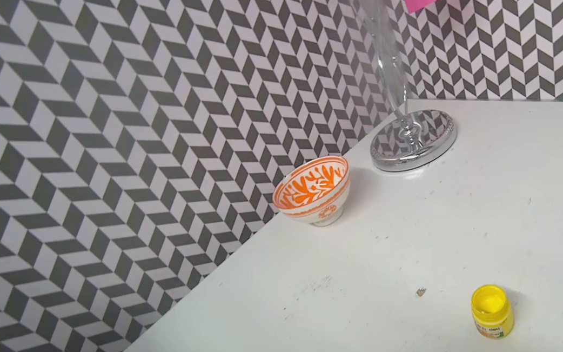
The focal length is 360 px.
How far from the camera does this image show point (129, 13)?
21.19 inches

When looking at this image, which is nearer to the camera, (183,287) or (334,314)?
(334,314)

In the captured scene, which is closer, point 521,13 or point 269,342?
point 269,342

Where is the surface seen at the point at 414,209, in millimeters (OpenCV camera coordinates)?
(173, 40, 443)

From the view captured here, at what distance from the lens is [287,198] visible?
0.536 metres

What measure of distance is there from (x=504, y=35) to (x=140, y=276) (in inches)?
25.04

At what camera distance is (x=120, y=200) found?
0.551 metres

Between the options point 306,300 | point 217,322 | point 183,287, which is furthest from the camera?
point 183,287

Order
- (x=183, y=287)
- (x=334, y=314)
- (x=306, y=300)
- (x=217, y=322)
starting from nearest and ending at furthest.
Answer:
(x=334, y=314) < (x=306, y=300) < (x=217, y=322) < (x=183, y=287)

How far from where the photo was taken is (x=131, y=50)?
0.542m

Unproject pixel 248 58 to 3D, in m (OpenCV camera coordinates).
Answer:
(-0.039, -0.163, 0.614)

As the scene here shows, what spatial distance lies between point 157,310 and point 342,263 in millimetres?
303

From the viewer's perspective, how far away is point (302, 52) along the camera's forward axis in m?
0.660

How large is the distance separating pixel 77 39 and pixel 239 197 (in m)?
0.257

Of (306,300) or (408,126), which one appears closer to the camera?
(306,300)

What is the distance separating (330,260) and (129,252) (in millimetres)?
281

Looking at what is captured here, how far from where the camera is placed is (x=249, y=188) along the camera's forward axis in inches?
25.03

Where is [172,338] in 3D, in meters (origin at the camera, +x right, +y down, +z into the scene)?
(-0.127, 0.190, 0.483)

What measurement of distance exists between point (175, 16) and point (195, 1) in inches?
1.35

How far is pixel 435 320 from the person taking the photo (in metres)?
0.300

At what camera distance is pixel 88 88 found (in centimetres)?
52.5

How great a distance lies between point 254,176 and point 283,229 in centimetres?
11.7

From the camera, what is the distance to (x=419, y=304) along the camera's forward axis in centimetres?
32.2
